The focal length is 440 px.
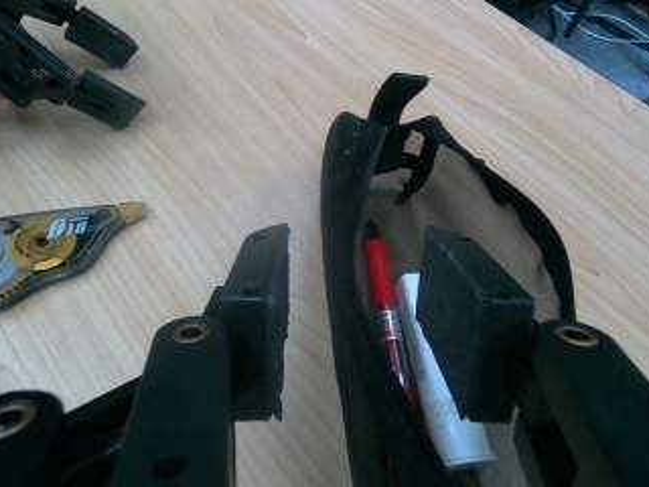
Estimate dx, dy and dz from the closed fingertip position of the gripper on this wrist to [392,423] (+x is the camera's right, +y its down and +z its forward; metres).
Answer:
(0.014, 0.044, 0.015)

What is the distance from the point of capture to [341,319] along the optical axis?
0.495ft

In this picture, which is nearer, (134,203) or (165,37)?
(134,203)

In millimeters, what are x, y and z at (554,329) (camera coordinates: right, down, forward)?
(38, 14, 73)

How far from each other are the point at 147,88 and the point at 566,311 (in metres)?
0.284

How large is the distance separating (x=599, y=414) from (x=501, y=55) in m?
0.392

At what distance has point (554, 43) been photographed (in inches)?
61.12

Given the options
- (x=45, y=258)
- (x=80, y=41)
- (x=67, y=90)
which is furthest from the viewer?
(x=80, y=41)

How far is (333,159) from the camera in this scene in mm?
202

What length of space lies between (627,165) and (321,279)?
0.250 metres

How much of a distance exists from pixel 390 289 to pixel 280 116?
148 mm

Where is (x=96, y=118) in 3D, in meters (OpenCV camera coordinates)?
(-0.147, -0.080, 0.277)

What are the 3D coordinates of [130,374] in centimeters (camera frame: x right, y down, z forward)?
(-8.8, 5.9, 19.5)

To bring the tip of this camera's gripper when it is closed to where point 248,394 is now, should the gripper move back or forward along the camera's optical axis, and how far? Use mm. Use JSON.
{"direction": "back", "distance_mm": 31}

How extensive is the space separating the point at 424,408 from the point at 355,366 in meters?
0.070

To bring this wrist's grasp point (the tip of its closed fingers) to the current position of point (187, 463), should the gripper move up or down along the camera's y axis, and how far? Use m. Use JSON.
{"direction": "down", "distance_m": 0.017}

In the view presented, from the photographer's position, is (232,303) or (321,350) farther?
(321,350)

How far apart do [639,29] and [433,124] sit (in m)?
2.005

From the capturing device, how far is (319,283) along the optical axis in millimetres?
235

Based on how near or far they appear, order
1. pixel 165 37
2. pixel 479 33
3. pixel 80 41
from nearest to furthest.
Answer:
pixel 80 41
pixel 165 37
pixel 479 33

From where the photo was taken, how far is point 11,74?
212mm

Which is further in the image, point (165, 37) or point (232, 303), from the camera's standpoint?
point (165, 37)

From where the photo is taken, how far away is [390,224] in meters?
0.263

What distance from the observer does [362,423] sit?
0.464 ft

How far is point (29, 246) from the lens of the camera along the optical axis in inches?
8.18

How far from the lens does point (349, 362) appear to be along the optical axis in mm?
144

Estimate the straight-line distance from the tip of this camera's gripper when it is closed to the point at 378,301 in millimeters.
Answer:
115
